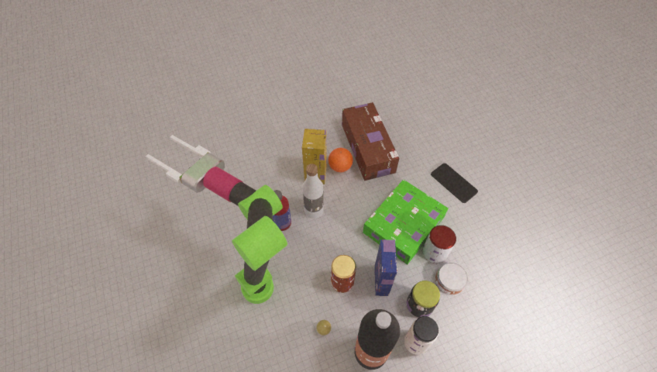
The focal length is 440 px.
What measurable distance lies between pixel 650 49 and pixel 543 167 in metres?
0.821

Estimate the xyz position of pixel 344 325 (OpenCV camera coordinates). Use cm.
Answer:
(4.3, 37.7, 119.2)

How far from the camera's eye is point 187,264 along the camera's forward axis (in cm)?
128.4

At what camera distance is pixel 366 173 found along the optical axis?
140.8 cm

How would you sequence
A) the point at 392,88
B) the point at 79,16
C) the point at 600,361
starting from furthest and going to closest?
the point at 79,16 → the point at 392,88 → the point at 600,361

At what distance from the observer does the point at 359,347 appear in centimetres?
103.2

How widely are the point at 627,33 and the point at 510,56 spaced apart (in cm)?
53.9

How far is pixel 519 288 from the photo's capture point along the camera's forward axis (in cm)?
124.7

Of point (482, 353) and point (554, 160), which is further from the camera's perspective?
point (554, 160)

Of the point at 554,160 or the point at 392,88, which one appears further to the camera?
the point at 392,88

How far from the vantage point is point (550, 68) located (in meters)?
1.722

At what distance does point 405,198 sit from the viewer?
1335mm

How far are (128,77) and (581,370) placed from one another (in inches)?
69.56

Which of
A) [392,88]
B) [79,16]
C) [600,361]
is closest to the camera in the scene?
[600,361]

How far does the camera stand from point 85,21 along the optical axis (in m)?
1.872

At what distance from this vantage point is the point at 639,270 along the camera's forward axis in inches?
50.23

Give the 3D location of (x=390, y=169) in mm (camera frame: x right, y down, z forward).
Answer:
(203, -54, 1427)

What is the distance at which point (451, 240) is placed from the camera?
3.956ft

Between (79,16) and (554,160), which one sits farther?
(79,16)

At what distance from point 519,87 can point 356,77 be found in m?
0.618

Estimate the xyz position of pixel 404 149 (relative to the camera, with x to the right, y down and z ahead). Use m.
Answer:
(0.260, -0.126, 1.510)

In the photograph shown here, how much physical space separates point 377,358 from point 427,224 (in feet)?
1.430

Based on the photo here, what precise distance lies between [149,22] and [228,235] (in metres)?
1.098
